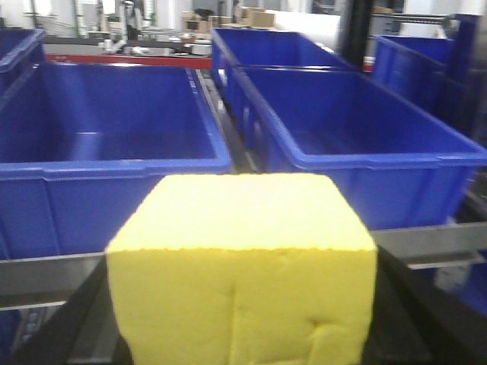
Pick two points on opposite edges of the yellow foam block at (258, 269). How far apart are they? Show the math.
Physical span: about 5.5 cm
Endpoints: (107, 269), (376, 269)
Span in the image = 376 - 107 = 269 px
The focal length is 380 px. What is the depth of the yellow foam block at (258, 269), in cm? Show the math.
Depth = focal length * physical span / span in the image = 380 * 5.5 / 269 = 7.8 cm
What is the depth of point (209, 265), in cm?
7.5
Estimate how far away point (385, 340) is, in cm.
7.8
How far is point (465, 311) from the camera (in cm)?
7.5
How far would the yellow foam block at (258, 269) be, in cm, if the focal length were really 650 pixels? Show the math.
Depth = focal length * physical span / span in the image = 650 * 5.5 / 269 = 13.3 cm
